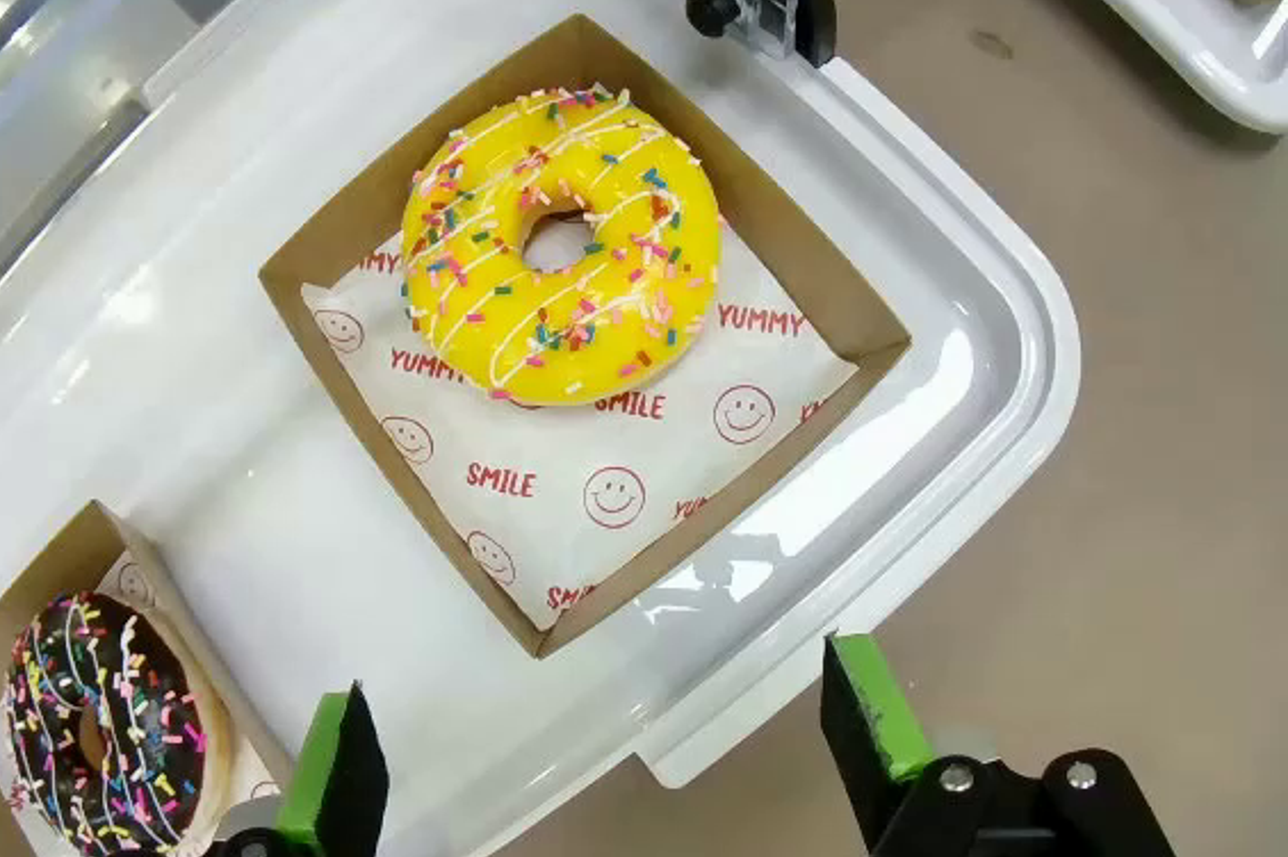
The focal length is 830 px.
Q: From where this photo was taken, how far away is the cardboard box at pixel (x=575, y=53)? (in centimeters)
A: 24.1 cm
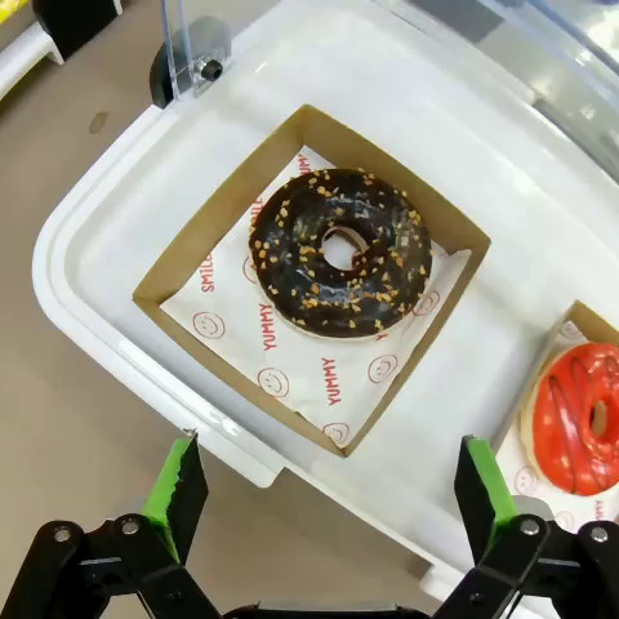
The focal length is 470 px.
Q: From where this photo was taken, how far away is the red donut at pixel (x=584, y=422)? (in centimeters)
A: 22.5 cm
